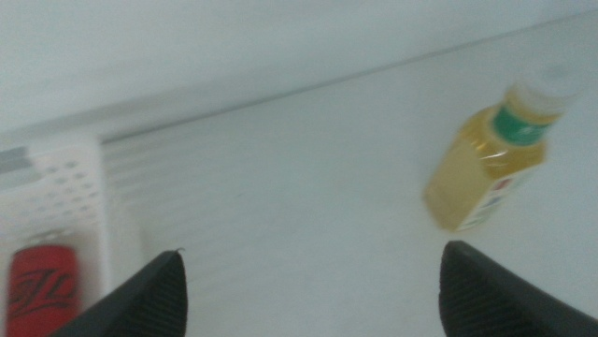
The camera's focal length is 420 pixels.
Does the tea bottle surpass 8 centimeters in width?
no
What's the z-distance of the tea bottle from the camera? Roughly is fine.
34 centimeters from the camera.
